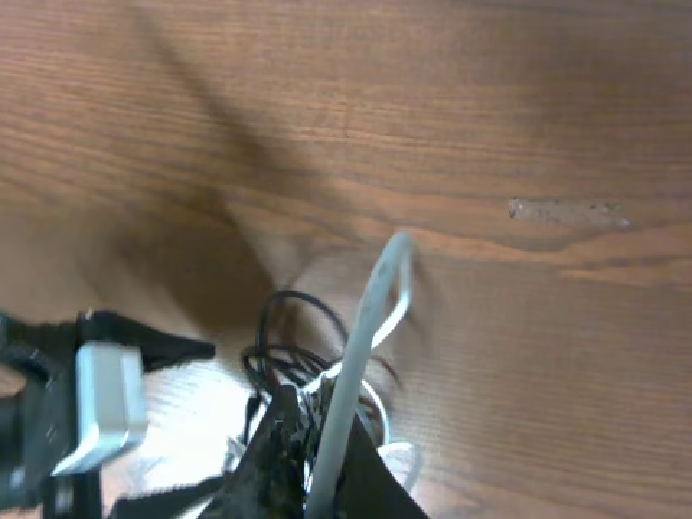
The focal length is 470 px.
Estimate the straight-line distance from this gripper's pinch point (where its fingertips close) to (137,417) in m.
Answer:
0.119

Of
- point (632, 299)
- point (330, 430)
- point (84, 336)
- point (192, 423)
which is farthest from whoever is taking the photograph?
point (192, 423)

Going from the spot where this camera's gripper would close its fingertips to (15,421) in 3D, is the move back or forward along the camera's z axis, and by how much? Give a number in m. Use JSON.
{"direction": "forward", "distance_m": 0.118}

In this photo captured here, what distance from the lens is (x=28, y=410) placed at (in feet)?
0.656

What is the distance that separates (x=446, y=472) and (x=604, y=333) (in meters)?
0.153

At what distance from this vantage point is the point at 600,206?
0.355 meters

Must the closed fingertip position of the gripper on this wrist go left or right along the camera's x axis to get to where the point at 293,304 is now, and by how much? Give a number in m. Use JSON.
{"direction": "left", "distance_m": 0.032}

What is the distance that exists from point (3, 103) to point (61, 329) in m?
0.327

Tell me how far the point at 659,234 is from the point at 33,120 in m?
0.511

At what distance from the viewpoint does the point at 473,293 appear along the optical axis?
361mm

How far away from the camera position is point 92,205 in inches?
15.12

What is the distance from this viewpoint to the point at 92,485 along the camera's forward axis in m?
0.230

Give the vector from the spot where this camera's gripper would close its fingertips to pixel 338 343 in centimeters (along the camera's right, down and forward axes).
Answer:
(0.3, 3.1, 27.4)

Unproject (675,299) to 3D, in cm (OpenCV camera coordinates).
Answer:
(22.9, 2.8, 35.1)

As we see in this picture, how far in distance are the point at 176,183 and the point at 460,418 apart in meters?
0.291

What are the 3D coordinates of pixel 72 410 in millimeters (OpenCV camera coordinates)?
(-107, 59, 172)

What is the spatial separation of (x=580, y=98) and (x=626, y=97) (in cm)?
3.0

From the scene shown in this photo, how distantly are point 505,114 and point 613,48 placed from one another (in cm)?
8.6

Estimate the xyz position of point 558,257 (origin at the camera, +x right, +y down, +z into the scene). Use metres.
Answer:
(0.153, -0.002, 0.356)

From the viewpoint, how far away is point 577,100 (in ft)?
1.167

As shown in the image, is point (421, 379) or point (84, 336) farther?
point (421, 379)

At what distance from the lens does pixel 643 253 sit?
35.2 cm

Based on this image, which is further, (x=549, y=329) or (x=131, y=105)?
(x=131, y=105)

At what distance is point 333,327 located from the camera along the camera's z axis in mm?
368

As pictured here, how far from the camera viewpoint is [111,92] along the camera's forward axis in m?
0.383

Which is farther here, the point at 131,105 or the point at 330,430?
the point at 131,105

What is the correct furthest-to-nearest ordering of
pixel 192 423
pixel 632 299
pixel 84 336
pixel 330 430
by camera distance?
pixel 192 423 → pixel 632 299 → pixel 84 336 → pixel 330 430
